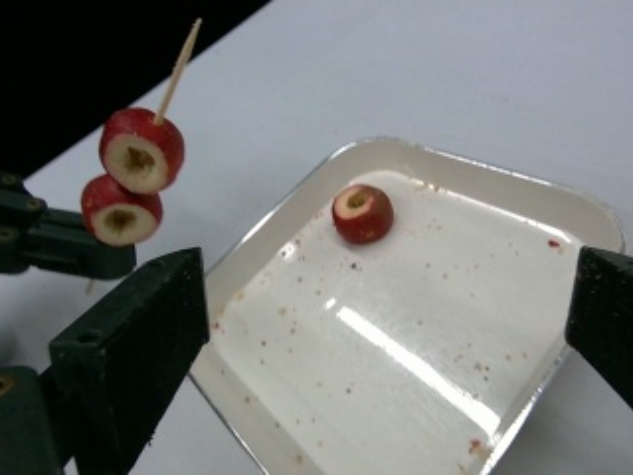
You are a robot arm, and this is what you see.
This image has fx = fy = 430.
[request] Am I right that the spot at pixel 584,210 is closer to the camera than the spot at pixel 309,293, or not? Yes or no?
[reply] yes
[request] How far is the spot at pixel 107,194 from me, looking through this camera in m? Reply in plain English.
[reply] From the viewpoint of this photo, the spot at pixel 107,194 is 0.168m away.
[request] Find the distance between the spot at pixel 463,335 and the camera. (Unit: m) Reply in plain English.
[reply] The spot at pixel 463,335 is at a depth of 0.158m.
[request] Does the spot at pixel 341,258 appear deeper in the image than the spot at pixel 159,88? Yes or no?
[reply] no
